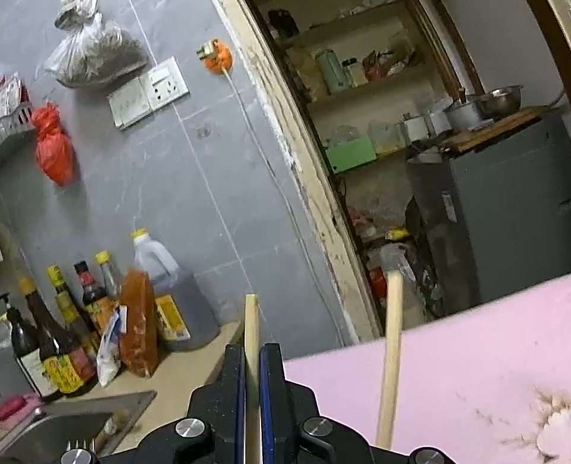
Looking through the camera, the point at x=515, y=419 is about 9.7in away.
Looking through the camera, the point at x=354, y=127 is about 76.2in away.
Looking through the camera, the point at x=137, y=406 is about 19.5in away.
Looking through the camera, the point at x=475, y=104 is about 45.1in away.
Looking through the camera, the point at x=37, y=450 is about 20.0in away.
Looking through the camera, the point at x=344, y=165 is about 70.1in away.
